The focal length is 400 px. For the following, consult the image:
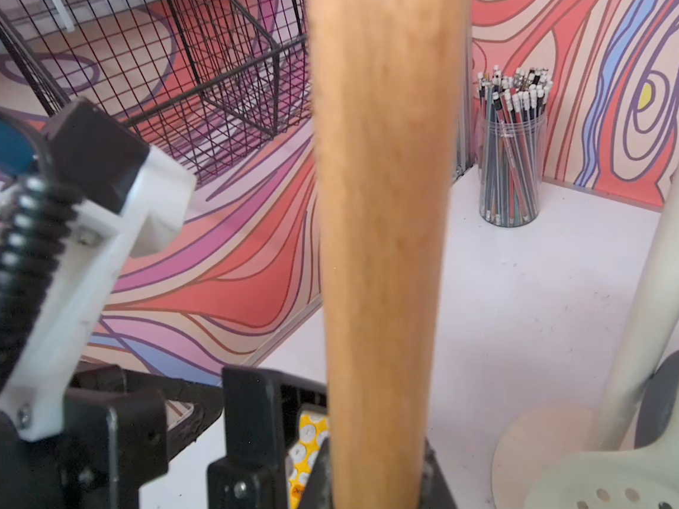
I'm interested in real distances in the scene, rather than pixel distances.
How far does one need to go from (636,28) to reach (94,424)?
2.061 ft

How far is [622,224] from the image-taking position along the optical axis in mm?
507

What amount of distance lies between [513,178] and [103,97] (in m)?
0.463

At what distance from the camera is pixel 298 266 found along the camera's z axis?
0.569 meters

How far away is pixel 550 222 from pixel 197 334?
490 millimetres

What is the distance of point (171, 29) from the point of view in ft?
1.140

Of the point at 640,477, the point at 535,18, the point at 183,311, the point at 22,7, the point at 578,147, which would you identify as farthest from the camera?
the point at 578,147

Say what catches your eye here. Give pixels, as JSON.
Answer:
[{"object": "close skimmer", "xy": [385, 197]}]

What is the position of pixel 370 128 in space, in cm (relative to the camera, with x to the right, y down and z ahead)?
(0.3, -1.2, 4.1)

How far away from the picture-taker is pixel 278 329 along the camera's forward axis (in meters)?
0.581

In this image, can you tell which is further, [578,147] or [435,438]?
[578,147]

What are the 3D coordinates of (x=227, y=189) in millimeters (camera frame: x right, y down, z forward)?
(-125, -70, 461)

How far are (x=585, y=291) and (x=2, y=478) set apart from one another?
50.8 centimetres

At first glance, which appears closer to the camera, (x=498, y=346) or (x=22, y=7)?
(x=22, y=7)

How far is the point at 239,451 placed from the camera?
11.9 centimetres

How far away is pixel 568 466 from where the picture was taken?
19.1 cm

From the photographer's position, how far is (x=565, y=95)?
0.555 m

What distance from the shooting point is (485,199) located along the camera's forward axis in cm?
56.0
